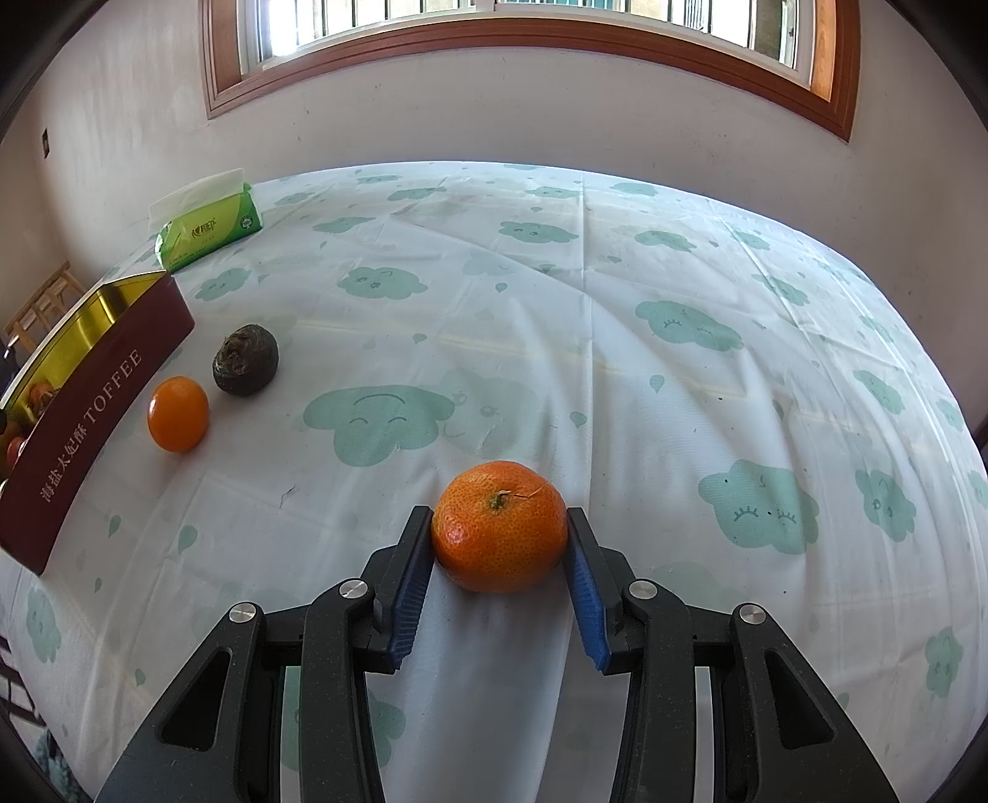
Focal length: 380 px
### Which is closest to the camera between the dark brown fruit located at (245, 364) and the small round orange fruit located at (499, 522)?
small round orange fruit

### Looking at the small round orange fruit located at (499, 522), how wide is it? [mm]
39

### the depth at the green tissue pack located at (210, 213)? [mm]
289

